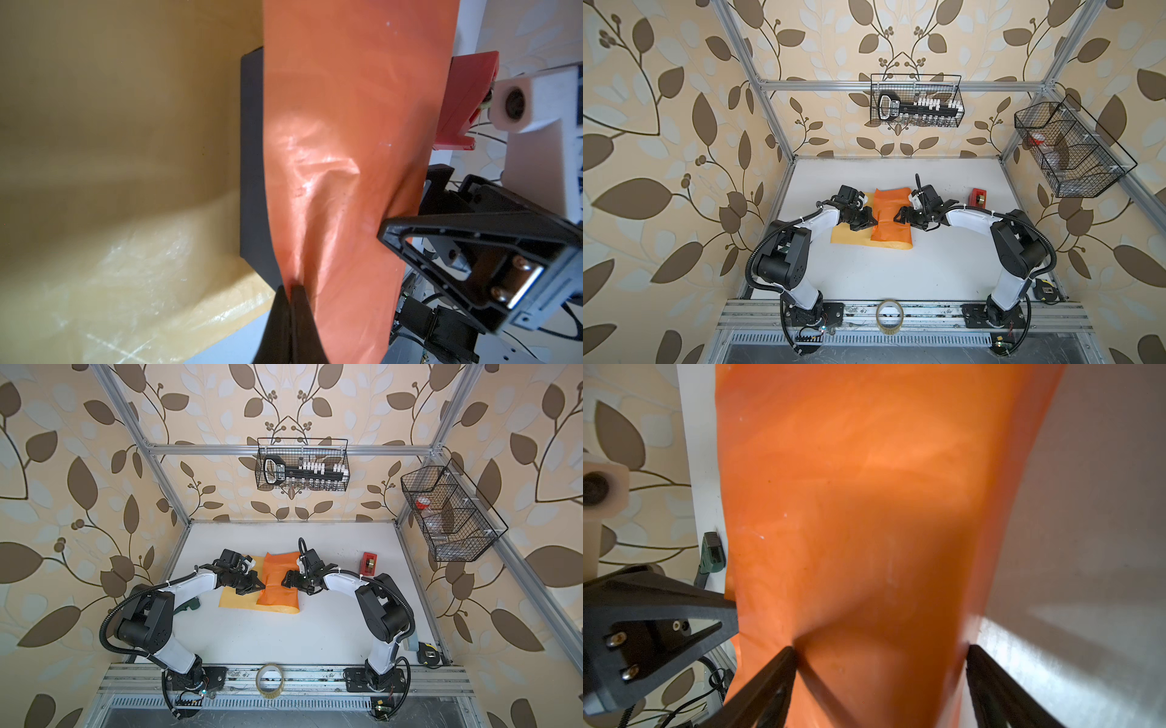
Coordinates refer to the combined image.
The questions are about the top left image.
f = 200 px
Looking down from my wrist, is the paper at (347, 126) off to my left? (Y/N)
N

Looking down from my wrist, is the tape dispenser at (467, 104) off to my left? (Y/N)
N

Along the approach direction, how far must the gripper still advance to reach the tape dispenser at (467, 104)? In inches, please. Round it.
Approx. 12 in.

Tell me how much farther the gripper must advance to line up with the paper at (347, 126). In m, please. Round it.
About 0.02 m along the axis.

